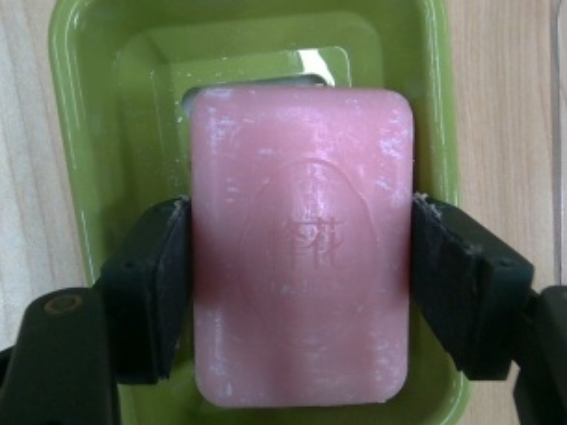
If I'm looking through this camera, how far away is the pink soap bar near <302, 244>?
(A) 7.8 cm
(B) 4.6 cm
(A) 7.8 cm

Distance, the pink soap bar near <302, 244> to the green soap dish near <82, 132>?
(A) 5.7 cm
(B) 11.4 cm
(A) 5.7 cm

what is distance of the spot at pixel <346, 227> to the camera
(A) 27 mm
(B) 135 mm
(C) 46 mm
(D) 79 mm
(D) 79 mm

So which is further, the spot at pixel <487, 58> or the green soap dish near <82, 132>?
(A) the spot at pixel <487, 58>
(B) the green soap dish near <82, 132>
(A) the spot at pixel <487, 58>

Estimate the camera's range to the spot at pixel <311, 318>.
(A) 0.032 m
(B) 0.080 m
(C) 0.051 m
(B) 0.080 m

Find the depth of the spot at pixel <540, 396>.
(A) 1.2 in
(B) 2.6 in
(B) 2.6 in

